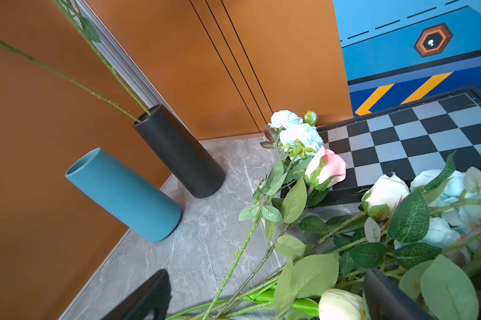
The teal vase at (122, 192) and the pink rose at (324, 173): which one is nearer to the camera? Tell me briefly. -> The pink rose, it seems.
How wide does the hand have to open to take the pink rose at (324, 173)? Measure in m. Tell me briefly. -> About 0.050 m across.
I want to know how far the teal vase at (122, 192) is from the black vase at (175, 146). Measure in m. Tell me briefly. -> I get 0.127 m.
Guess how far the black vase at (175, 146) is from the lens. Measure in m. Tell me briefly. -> 0.407 m, roughly.
